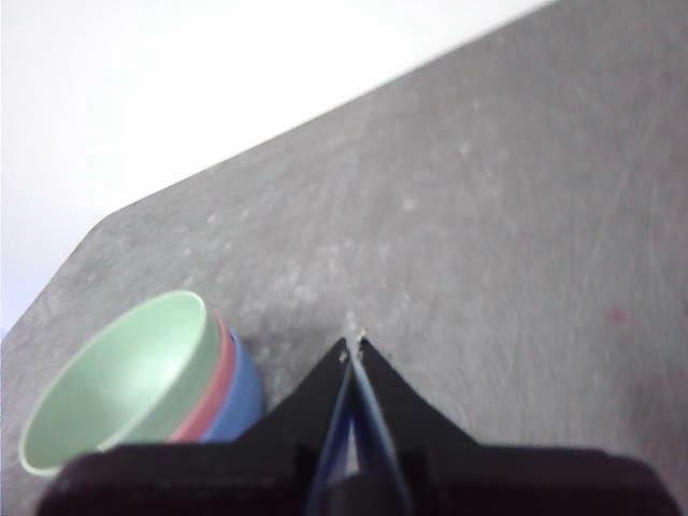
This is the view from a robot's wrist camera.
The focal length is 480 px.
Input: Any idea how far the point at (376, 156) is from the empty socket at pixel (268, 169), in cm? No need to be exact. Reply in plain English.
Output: I don't see an empty socket.
Input: How much is the distance from the point at (226, 280) to the point at (169, 210), in cm? No need to be exact. Reply in plain English.
Output: The segment joining the point at (226, 280) and the point at (169, 210) has a length of 35 cm.
Input: Could you check which is nearer to the camera, the point at (373, 26) or the point at (232, 138)? Reply in plain English.
Output: Measured from the camera, the closer of the point at (373, 26) and the point at (232, 138) is the point at (373, 26).
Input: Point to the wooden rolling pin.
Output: I can't answer that: there isn't a wooden rolling pin in the photo.
Input: Tell me how far into the scene the green bowl sits, measured from the camera. In cm, please. No need to be exact. Reply in plain English.
Output: The estimated depth of the green bowl from the camera is 41 cm.
